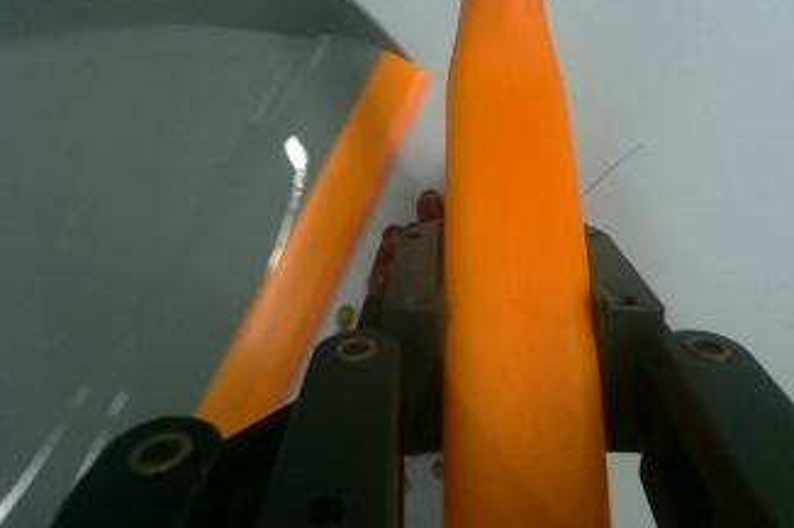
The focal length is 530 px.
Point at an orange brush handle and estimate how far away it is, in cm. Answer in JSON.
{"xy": [527, 463], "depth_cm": 7.0}
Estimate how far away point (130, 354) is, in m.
0.132
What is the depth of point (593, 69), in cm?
18.6
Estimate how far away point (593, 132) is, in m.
0.176
